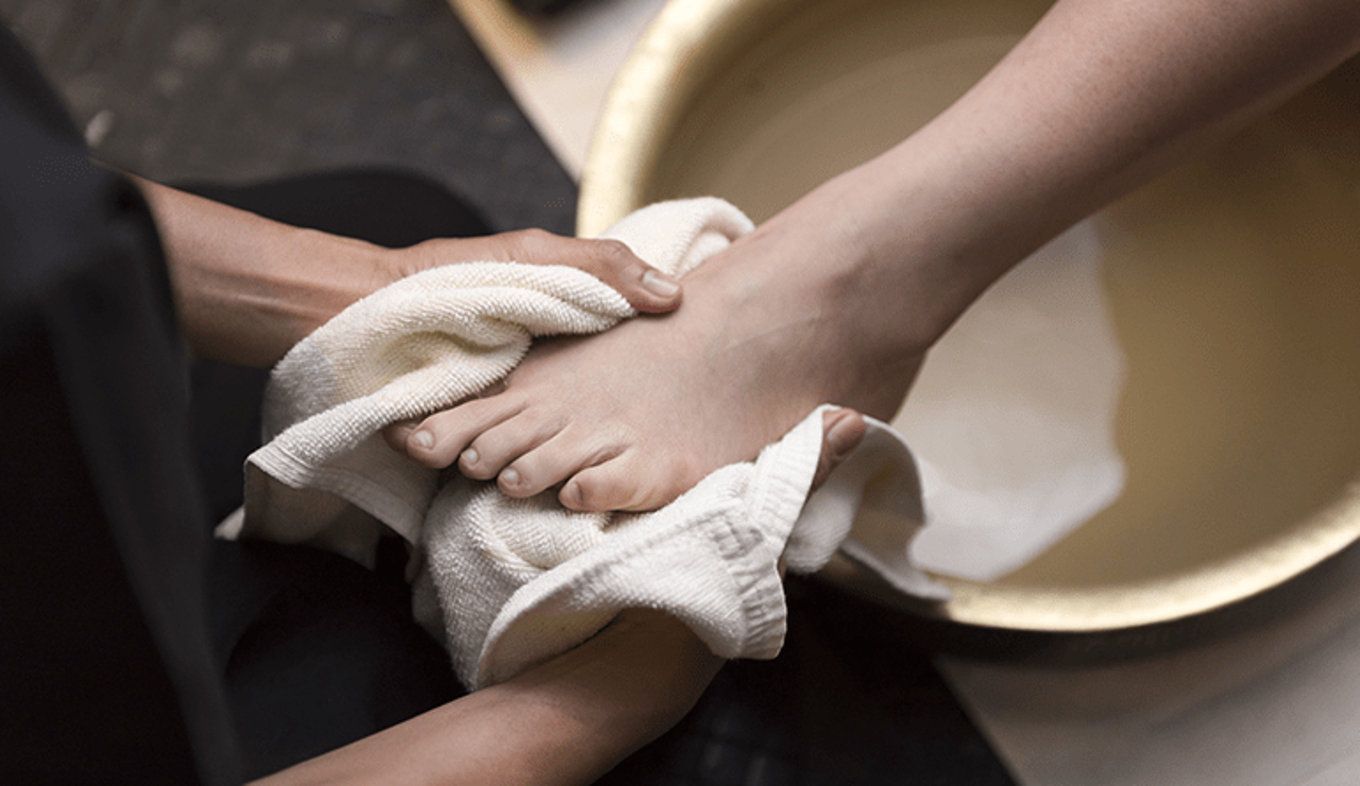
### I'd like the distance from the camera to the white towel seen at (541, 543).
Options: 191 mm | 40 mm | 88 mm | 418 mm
418 mm

